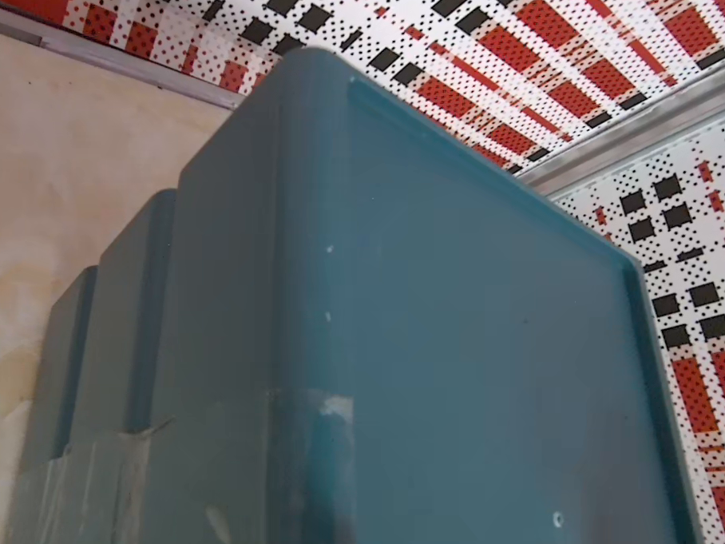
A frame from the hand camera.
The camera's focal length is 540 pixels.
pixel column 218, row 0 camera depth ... 15.2 inches
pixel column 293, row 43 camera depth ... 17.3 inches
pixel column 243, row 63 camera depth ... 17.4 inches
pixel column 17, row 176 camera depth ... 11.0 inches
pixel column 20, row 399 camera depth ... 9.7 inches
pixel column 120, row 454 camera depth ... 5.6 inches
